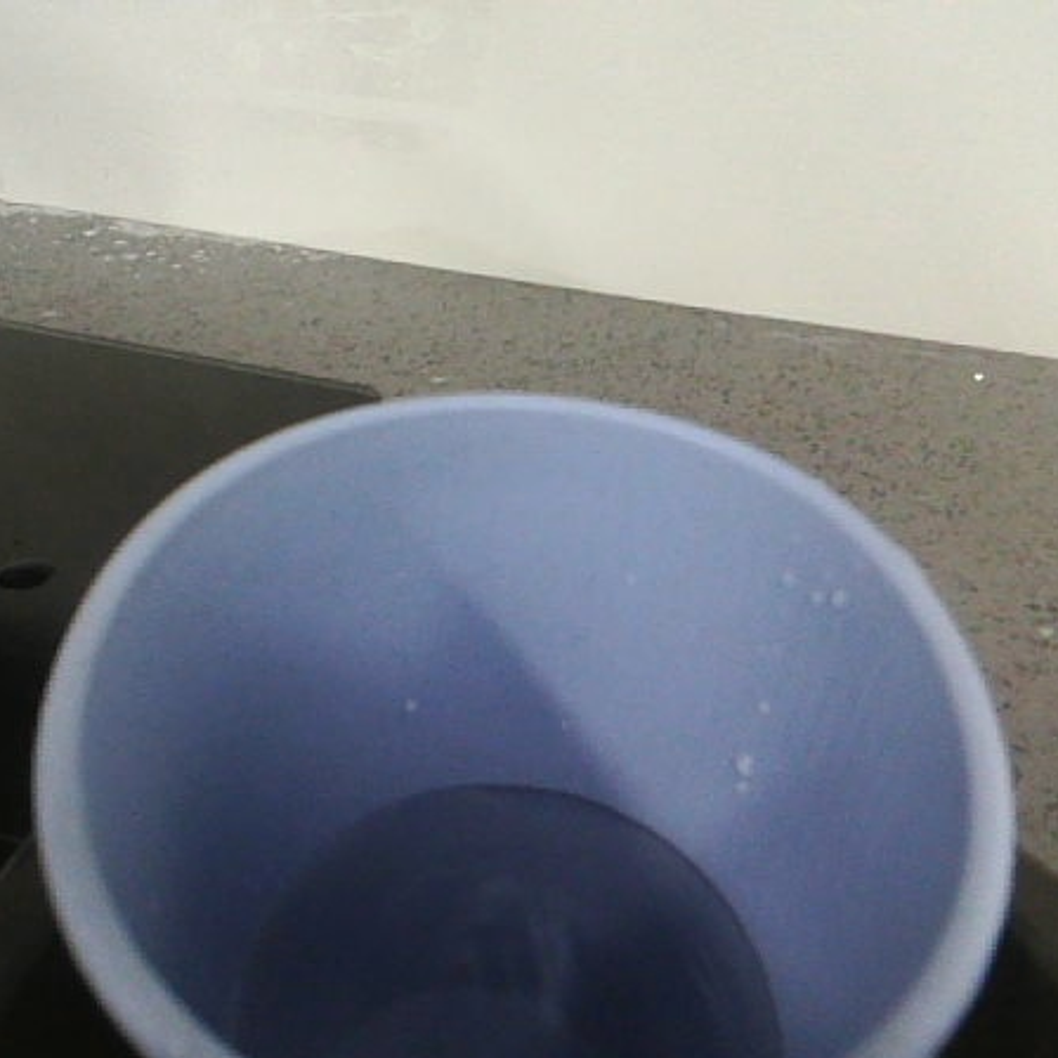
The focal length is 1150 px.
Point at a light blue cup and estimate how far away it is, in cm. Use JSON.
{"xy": [591, 601], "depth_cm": 11.8}
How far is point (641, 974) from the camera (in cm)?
12.6
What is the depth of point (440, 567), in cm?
11.6
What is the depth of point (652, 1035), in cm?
12.3
